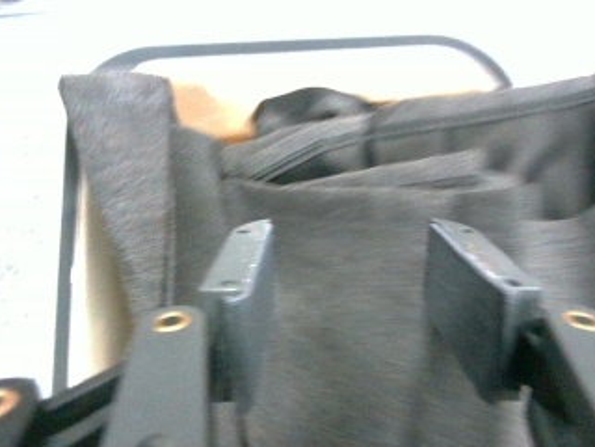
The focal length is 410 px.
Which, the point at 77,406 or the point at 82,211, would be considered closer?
the point at 77,406

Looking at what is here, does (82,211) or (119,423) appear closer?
(119,423)

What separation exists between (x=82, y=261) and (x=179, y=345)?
10.9 centimetres

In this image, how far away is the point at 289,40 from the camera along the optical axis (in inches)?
7.33

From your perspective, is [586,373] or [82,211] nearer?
[586,373]

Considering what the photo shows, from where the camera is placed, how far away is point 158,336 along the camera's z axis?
0.063m

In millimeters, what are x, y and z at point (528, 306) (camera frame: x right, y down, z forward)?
(40, 14, 67)

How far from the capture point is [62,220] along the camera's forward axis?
0.471 ft

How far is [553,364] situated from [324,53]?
0.555 feet

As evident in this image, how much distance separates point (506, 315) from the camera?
6.7 centimetres

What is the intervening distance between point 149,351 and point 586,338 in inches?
2.57

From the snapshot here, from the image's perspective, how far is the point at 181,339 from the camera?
62 mm

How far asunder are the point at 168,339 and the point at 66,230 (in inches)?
4.09

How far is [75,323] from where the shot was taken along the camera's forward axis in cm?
14.7

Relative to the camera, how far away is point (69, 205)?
0.492 ft

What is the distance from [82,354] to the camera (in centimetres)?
14.7

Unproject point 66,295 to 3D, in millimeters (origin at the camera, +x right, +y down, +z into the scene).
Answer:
(-81, 25, 146)
